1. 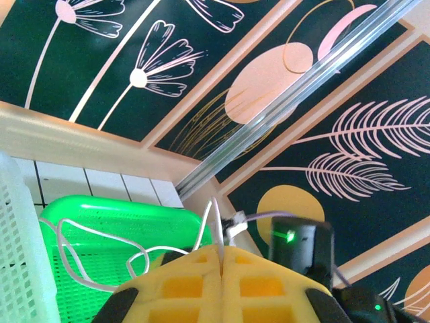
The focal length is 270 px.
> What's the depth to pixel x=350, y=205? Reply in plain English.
The distance between the lens and pixel x=350, y=205 is 0.621 m.
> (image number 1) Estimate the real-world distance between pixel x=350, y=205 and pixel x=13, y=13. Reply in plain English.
The straight-line distance between pixel x=350, y=205 and pixel x=13, y=13 is 0.695 m.
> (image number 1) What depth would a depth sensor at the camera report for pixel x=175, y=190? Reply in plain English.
In camera coordinates, pixel x=175, y=190 has a depth of 0.862 m.
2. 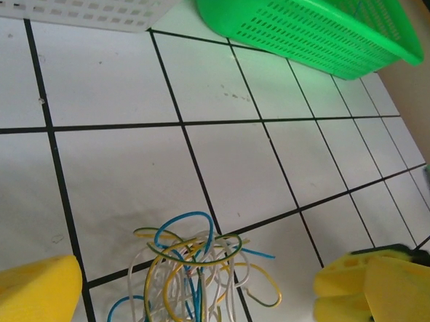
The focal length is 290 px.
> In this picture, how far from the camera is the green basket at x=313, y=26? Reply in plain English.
Looking through the camera, the green basket at x=313, y=26 is about 0.312 m away.
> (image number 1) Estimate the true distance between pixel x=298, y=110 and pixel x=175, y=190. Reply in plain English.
Pixel x=298, y=110 and pixel x=175, y=190 sit about 0.446 m from each other.
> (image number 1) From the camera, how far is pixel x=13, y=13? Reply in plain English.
The depth of pixel x=13, y=13 is 0.308 m.
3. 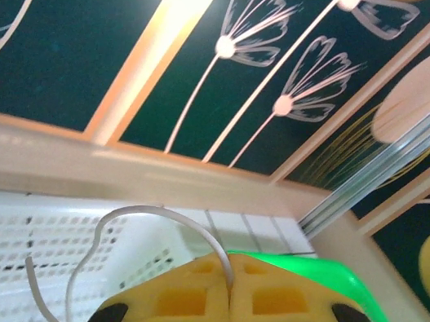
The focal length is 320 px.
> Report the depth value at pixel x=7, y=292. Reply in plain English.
Seen from the camera, pixel x=7, y=292 lies at a depth of 0.309 m.
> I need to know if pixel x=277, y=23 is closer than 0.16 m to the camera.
no
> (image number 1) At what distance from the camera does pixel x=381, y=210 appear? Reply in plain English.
The camera depth at pixel x=381, y=210 is 0.587 m.
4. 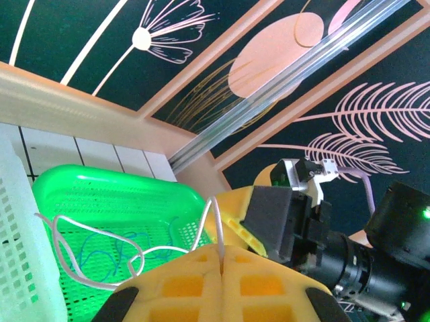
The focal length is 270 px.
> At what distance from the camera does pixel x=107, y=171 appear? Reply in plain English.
Pixel x=107, y=171 is at a depth of 0.402 m.
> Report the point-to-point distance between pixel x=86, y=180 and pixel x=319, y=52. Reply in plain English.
The 3D distance between pixel x=86, y=180 and pixel x=319, y=52 comes to 0.603 m.
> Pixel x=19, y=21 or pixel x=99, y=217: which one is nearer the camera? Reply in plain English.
Between pixel x=19, y=21 and pixel x=99, y=217, the lens is nearest to pixel x=19, y=21.
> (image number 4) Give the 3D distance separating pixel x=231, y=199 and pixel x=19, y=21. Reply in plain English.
A straight line from pixel x=231, y=199 to pixel x=19, y=21 would be 0.326 m long.
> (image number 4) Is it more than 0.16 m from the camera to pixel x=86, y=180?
yes
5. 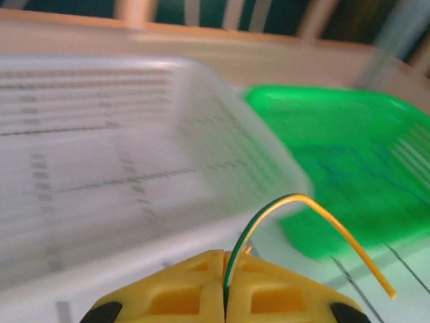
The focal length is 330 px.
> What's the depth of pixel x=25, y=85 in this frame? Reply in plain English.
The camera sees pixel x=25, y=85 at a depth of 0.350 m.
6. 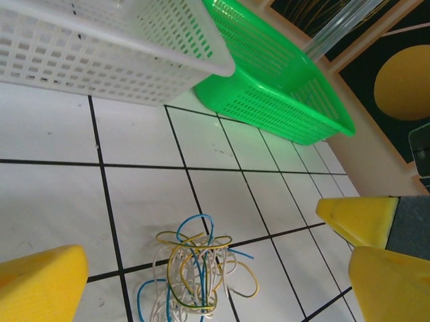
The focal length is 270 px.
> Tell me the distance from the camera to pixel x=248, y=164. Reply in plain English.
Relative to the camera, pixel x=248, y=164 sits at a depth of 0.406 m.
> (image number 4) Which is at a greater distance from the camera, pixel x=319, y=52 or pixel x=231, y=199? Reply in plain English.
Given pixel x=319, y=52 and pixel x=231, y=199, the farther one from the lens is pixel x=319, y=52.
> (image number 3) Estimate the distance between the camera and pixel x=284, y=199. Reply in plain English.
From the lens, pixel x=284, y=199 is about 0.700 m away.
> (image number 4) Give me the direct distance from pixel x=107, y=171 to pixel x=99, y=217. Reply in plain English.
The Euclidean distance from pixel x=107, y=171 to pixel x=99, y=217 measures 0.104 m.
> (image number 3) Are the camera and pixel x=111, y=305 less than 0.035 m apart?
no
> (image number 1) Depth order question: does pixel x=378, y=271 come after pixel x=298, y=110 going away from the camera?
no
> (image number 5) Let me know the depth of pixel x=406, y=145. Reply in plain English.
By my estimate, pixel x=406, y=145 is 0.587 m from the camera.
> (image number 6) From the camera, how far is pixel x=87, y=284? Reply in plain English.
Along the camera's viewing axis, pixel x=87, y=284 is 0.191 m out.
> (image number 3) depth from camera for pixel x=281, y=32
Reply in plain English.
The distance from the camera to pixel x=281, y=32 comes out to 0.365 m.
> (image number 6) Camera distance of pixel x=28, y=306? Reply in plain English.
The camera sees pixel x=28, y=306 at a depth of 0.067 m.
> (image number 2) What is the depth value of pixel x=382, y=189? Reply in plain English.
Pixel x=382, y=189 sits 0.390 m from the camera.
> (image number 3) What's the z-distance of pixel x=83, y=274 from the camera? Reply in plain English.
Pixel x=83, y=274 lies at roughly 0.361 m from the camera.
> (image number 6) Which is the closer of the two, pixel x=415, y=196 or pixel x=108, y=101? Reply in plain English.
Comparing pixel x=415, y=196 and pixel x=108, y=101, the smaller distance from the camera belongs to pixel x=415, y=196.
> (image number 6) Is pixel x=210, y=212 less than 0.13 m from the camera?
no
